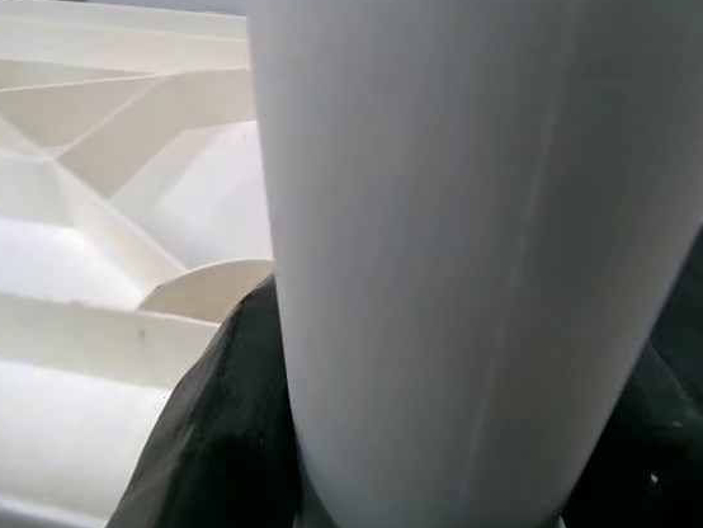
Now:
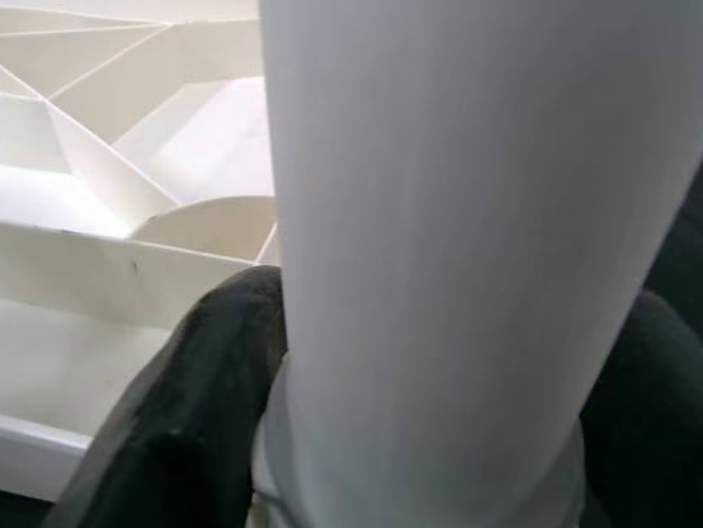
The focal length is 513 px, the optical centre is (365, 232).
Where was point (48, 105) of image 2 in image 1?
[55, 166]
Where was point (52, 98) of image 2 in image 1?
[59, 157]
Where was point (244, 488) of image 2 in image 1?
out of view
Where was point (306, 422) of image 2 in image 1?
out of view
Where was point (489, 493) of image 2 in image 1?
out of view
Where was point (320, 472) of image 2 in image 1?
out of view
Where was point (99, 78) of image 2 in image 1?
[101, 132]
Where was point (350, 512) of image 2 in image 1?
out of view
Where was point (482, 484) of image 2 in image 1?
out of view
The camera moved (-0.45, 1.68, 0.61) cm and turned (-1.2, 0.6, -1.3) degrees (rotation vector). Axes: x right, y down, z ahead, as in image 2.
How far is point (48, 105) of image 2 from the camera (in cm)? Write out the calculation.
Match in image 1: (55, 166)
Lens distortion: small
With the camera's turn undone = (55, 166) rotated by (1.2, -0.6, 1.3) degrees = (48, 147)
Shift in y = 147 − 105 = 42 px
Pixels from centre = 147 − 232 = -85 px
Depth = (focal length × move down − pixels from centre × move ahead) / shift = (513 × 1.68 − (-85) × 0.61) / 42 = (861.84 − (-51.85)) / 42 = 913.69 / 42 = 21.8 cm
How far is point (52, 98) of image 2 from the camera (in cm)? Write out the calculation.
Match in image 1: (59, 157)
Lens distortion: small
With the camera's turn undone = (59, 157) rotated by (1.2, -0.6, 1.3) degrees = (53, 138)
Shift in y = 138 − 98 = 40 px
Pixels from centre = 138 − 232 = -94 px
Depth = (focal length × move down − pixels from centre × move ahead) / shift = (513 × 1.68 − (-94) × 0.61) / 40 = (861.84 − (-57.34)) / 40 = 919.18 / 40 = 23.0 cm
